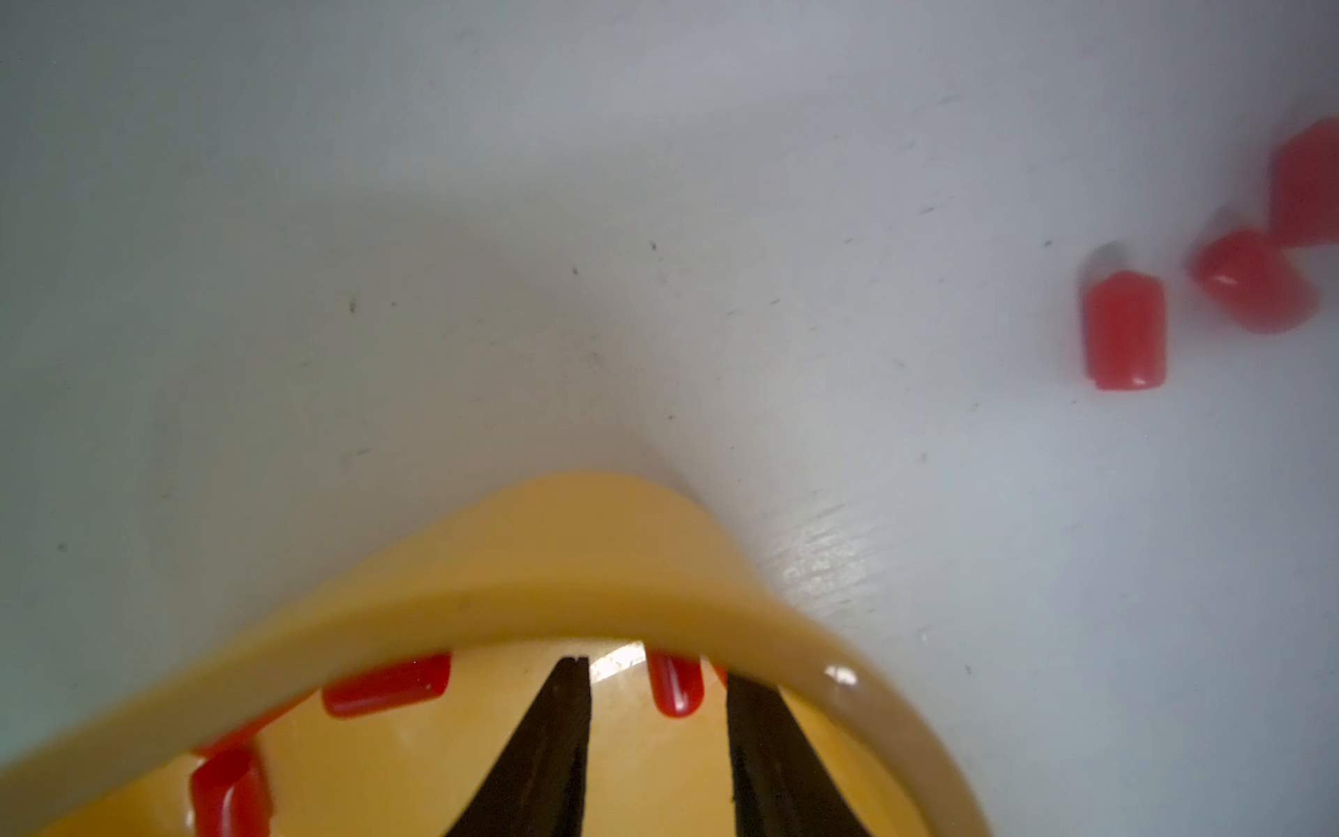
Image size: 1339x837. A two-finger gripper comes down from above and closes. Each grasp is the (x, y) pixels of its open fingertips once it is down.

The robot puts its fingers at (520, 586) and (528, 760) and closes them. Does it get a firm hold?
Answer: No

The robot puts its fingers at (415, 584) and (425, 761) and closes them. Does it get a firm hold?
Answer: Yes

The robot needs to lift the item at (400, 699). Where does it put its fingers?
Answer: [[377, 617], [407, 737]]

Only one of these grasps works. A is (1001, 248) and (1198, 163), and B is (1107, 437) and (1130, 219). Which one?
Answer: B

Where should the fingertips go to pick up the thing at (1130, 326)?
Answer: [[1047, 354], [1181, 310]]

